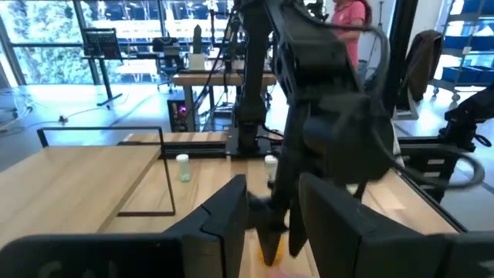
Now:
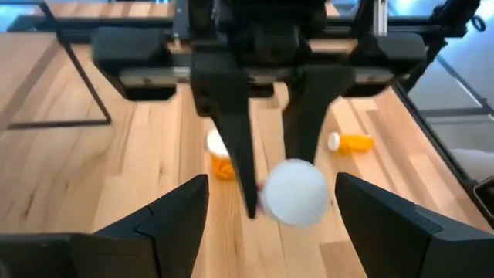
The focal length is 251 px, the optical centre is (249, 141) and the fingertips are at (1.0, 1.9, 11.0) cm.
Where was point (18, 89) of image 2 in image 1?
[132, 184]
